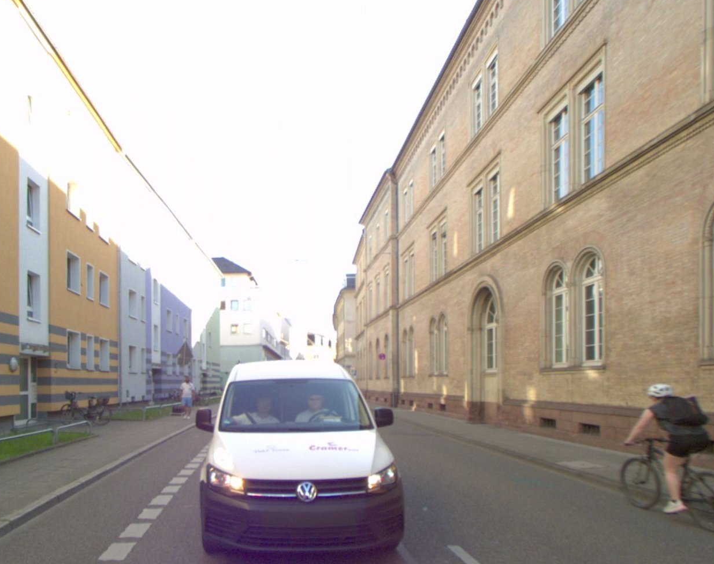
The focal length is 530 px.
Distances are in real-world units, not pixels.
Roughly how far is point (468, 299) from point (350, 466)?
1733 centimetres

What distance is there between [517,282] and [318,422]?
489 inches

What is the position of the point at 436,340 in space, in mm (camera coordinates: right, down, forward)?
(3458, 2872, 25679)

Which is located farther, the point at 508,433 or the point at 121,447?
the point at 508,433

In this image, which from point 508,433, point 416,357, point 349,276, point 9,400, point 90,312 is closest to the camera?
point 9,400

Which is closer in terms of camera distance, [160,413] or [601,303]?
[601,303]

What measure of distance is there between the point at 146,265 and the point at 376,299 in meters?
16.7

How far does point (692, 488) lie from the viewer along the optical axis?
629 cm

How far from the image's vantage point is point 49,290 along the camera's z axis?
15458mm

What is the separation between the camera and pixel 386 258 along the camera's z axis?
115 ft

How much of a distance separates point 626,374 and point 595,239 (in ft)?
10.6

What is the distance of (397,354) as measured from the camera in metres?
31.9

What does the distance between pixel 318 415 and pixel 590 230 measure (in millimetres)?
9944

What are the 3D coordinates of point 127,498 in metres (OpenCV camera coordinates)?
(-3.30, 3.07, 6.70)

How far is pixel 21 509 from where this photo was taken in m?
5.58

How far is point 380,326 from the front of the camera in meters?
36.2

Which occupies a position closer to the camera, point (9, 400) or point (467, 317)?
point (9, 400)

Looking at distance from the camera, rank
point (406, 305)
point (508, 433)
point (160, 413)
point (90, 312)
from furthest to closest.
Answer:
point (406, 305) → point (160, 413) → point (90, 312) → point (508, 433)

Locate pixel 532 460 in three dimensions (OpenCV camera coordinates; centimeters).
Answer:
(350, 370, 1118)

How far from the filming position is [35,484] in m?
7.03

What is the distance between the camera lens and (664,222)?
11.3 metres

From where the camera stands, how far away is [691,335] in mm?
10309

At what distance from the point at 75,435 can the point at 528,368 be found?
501 inches
